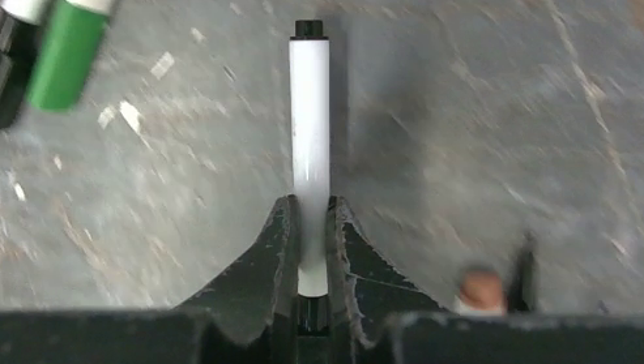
How far from the spot at (342,42) is the spot at (628,172)? In centimeters, please. A rough figure will do. Use a full sentence. The distance separating the spot at (628,172) and the spot at (342,42) is roughly 9 centimeters.
How far from the spot at (493,51) is the spot at (298,198)? In centimeters, please. A rough figure will do. Use a full sentence. The distance separating the spot at (298,198) and the spot at (493,51) is roughly 6 centimeters.
How far from the spot at (421,222) is the spot at (532,172)? In centimeters, please. A rough figure will do. Use a full sentence. The distance separating the spot at (532,172) and the spot at (421,222) is roughly 3 centimeters.
